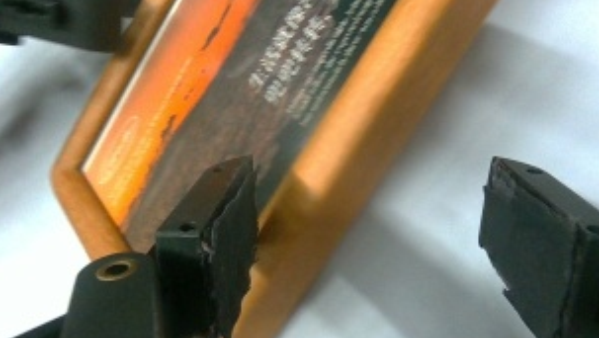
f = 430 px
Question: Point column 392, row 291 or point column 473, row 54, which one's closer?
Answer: Point column 392, row 291.

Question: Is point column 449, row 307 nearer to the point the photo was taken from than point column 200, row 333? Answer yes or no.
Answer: No.

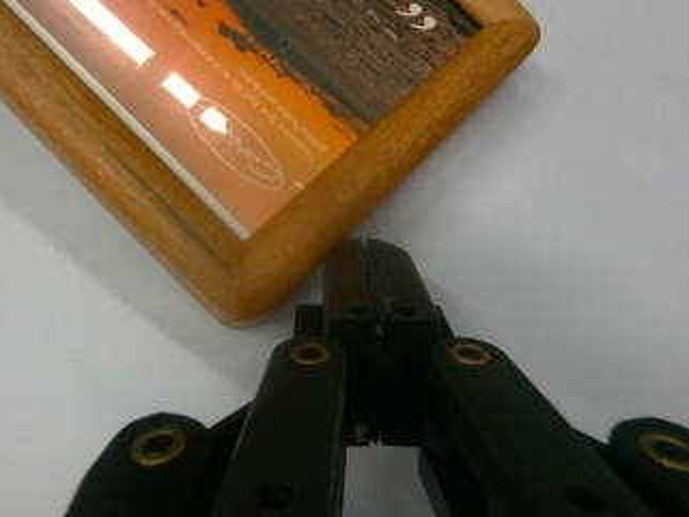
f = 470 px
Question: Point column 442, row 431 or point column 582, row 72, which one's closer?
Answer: Point column 442, row 431.

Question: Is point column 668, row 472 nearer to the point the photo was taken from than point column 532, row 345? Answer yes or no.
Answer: Yes.

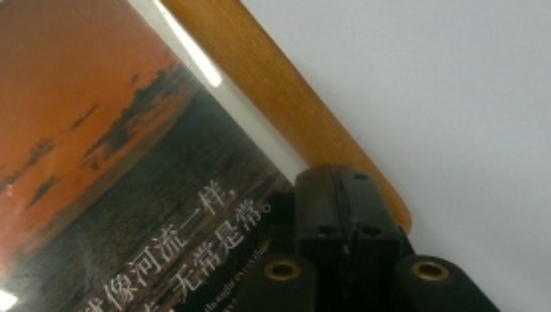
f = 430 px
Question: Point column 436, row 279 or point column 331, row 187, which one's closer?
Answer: Point column 436, row 279.

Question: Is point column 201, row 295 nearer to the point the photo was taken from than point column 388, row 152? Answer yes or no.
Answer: Yes.

